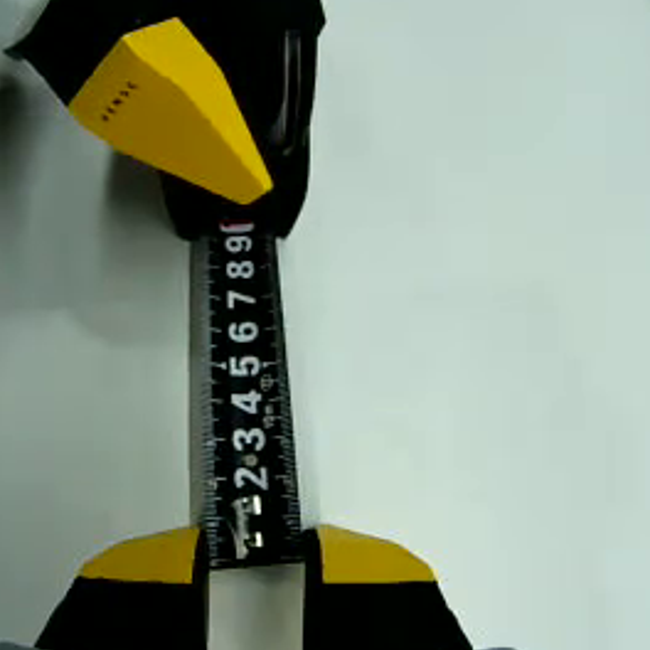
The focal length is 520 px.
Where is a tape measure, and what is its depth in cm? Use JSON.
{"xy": [247, 486], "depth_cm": 11.9}
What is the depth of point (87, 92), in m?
0.117
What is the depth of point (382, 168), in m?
0.188
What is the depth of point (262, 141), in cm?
14.6
